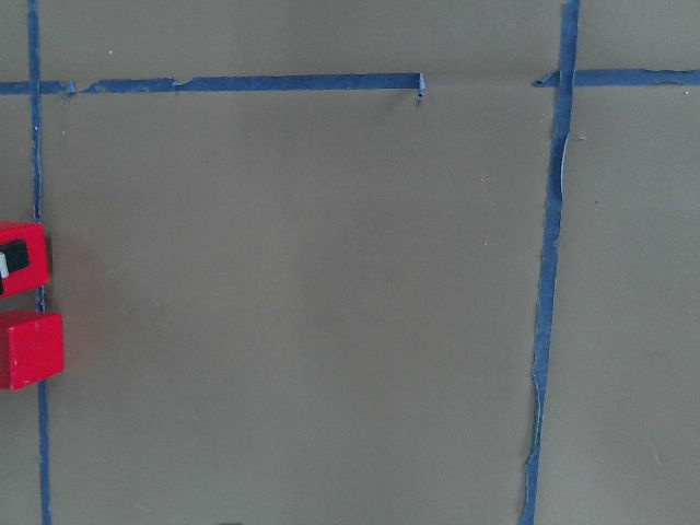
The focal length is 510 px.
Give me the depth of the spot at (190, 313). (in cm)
About 39.3 cm.
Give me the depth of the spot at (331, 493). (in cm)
About 38.2 cm.
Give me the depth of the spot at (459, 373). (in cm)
About 35.2 cm.
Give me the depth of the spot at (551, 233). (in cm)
About 33.0 cm.
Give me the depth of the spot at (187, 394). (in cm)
About 40.1 cm.
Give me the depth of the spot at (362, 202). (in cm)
About 35.5 cm.
